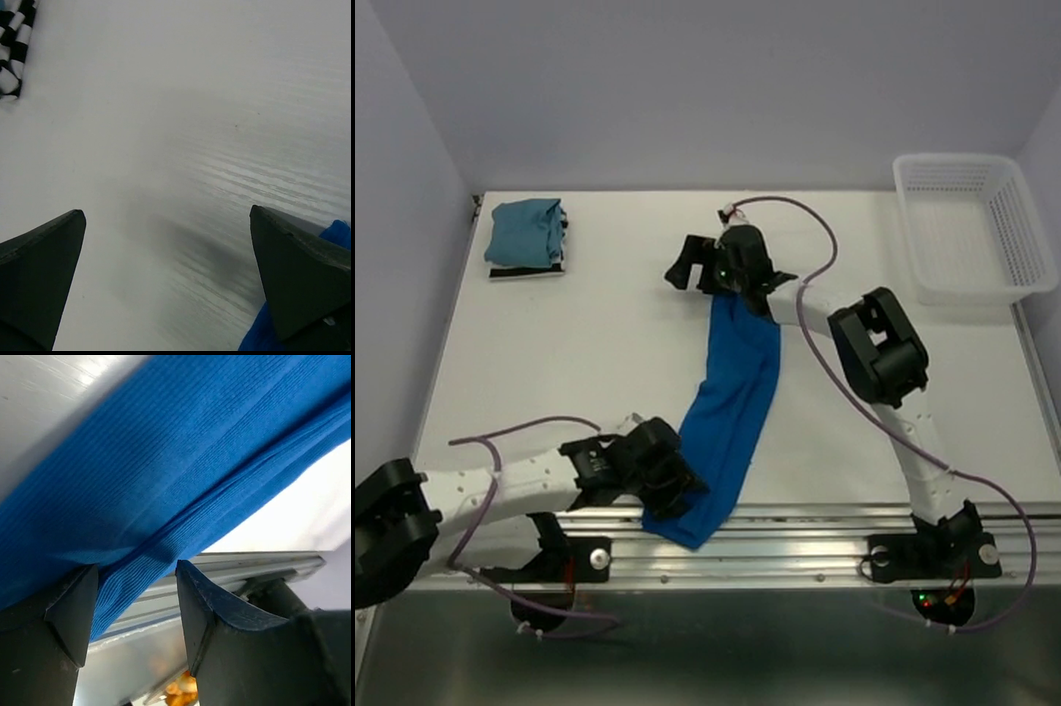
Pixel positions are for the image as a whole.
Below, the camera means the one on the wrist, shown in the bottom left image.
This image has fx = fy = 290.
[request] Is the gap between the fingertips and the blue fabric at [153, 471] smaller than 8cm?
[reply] yes
